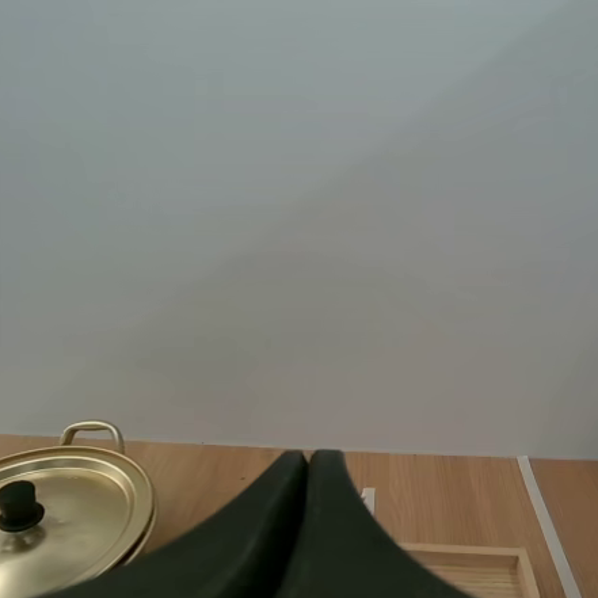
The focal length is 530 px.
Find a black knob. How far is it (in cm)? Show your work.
Position in the image: (22, 511)
Edges: (6, 484), (25, 529)
Apparent size = sqrt((25 - 6)^2 + (529 - 484)^2) = 49 px
Actual size ≈ 3.4 cm
Distance = focal length * actual size / apparent size = 530 * 3.4 / 49 = 36.8 cm
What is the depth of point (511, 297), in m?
0.500
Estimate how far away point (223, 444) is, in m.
0.582
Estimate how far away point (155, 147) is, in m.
0.452
